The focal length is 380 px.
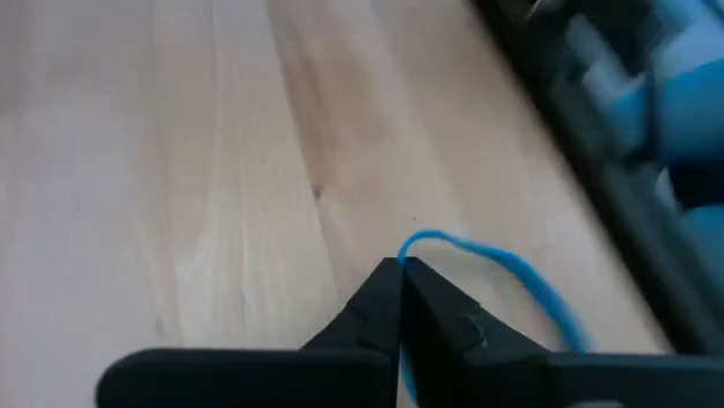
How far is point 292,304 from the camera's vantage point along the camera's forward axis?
111 mm

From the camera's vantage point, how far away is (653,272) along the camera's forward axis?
0.122m

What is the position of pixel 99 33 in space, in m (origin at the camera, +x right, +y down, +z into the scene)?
(-0.107, -0.070, 0.153)

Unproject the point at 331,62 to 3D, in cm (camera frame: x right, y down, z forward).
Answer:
(-1.2, -5.8, 15.4)

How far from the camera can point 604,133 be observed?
0.143 meters

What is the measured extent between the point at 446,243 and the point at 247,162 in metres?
0.074

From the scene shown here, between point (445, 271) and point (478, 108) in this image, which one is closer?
point (445, 271)

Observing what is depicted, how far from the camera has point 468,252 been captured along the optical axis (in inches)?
4.81

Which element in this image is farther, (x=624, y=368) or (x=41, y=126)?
(x=41, y=126)

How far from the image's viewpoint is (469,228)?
0.413 ft

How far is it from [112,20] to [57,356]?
0.132 metres

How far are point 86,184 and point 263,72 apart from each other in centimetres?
7.4

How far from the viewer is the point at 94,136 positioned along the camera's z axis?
13.2cm

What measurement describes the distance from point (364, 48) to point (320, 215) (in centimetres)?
7.9

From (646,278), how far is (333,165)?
113 mm

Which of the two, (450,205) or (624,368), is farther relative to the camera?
(450,205)

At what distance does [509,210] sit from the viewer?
0.130 m

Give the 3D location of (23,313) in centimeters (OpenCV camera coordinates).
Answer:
(-9.6, 3.1, 10.6)

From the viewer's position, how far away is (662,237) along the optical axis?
0.126 metres

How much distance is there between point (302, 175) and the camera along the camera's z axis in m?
0.130

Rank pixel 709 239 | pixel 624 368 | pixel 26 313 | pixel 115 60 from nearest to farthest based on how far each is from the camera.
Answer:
pixel 624 368 → pixel 26 313 → pixel 709 239 → pixel 115 60

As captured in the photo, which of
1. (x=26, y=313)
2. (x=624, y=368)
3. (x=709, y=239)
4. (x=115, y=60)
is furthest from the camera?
(x=115, y=60)
